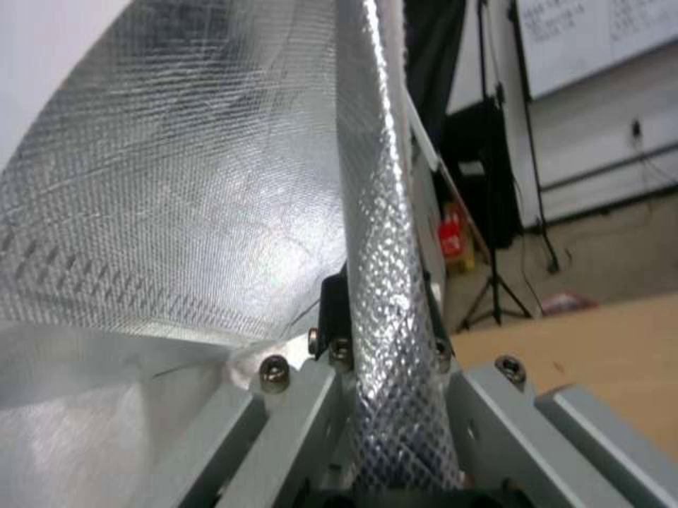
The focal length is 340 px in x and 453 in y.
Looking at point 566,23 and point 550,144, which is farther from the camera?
point 550,144

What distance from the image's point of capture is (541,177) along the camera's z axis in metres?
2.42

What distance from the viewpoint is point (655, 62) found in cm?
204.6

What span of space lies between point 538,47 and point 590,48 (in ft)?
0.87

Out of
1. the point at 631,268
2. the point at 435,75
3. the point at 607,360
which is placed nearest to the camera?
the point at 607,360

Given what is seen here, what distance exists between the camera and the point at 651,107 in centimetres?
212.3

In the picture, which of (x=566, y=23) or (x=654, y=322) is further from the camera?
(x=566, y=23)

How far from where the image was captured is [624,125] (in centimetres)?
219.4

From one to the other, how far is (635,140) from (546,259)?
82.0 centimetres

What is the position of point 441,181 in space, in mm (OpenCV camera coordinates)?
(767, -429, 2593)

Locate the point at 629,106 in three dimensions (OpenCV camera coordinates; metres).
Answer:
(1.844, -0.721, 2.155)

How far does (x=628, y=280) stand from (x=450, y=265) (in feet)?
3.31

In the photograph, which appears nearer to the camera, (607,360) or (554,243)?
(607,360)

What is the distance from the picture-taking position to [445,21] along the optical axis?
4.265 ft

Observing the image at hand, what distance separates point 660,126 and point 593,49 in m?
0.72

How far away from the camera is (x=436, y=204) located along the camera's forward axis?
2.59 meters

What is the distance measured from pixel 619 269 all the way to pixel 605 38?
96.0 centimetres

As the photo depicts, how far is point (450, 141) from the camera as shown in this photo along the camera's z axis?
2431mm

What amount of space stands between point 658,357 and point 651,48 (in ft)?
6.58

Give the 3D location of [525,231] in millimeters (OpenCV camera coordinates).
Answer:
(1380, -140, 2543)

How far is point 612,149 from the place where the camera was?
7.382 ft

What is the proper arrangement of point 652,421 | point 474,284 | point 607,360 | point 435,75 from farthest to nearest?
point 474,284
point 435,75
point 607,360
point 652,421

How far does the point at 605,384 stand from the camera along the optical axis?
503mm
